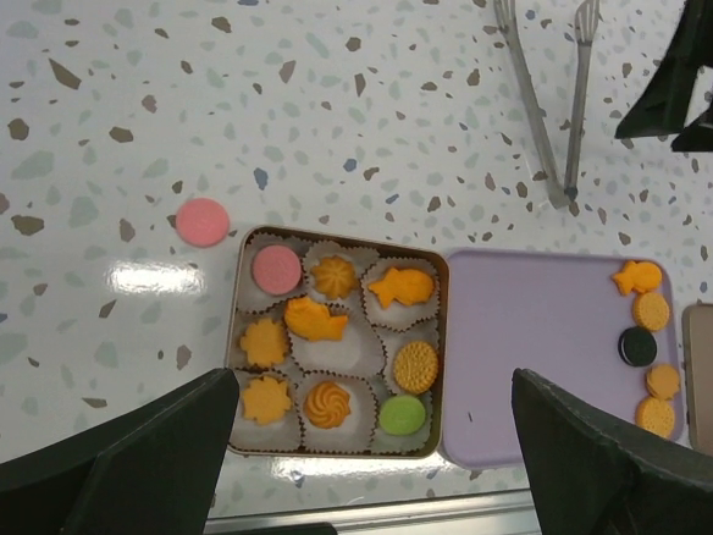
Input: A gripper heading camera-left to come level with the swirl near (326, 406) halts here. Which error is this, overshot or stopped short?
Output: stopped short
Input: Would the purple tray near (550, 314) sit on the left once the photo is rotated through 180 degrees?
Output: yes
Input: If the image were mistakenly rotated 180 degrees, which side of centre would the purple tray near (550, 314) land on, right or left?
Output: left
